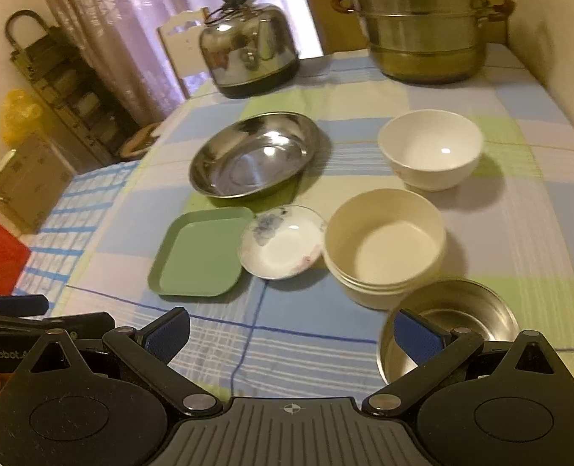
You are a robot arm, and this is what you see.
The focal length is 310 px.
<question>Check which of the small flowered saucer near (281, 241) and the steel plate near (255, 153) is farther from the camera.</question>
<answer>Looks like the steel plate.</answer>
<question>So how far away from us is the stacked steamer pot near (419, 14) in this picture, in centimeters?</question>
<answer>I'd say 39.4 centimeters.</answer>
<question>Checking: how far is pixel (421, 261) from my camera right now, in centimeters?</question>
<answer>Close to 29.9 centimeters.</answer>
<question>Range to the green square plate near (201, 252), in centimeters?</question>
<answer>That's 40.6 centimeters.</answer>
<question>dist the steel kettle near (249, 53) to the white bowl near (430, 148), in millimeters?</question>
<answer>approx 453 millimeters</answer>
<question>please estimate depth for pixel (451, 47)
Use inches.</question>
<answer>Close to 16.5 inches.</answer>
